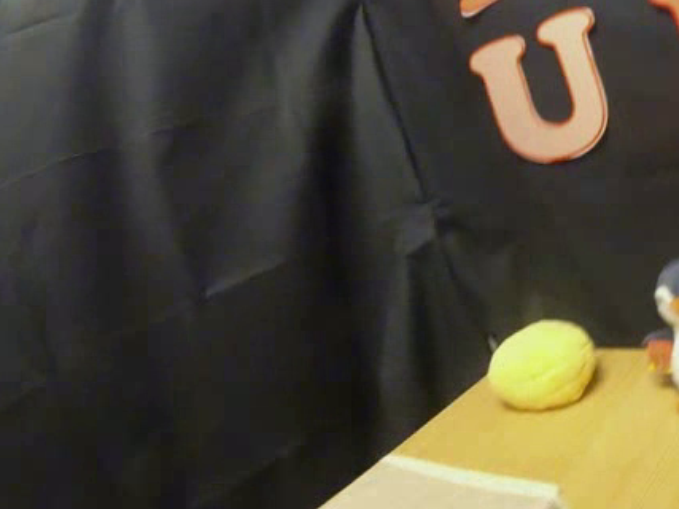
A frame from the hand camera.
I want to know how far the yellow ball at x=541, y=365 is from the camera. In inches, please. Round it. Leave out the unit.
27
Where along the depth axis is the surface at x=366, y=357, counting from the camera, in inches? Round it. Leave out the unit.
50
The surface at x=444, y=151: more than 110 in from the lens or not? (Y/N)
N
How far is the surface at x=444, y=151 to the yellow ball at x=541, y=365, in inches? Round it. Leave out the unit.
27
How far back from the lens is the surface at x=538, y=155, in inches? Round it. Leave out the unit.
39
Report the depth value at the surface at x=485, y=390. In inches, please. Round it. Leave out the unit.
34
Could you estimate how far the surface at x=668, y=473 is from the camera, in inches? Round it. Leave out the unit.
18
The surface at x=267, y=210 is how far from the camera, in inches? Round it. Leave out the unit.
46
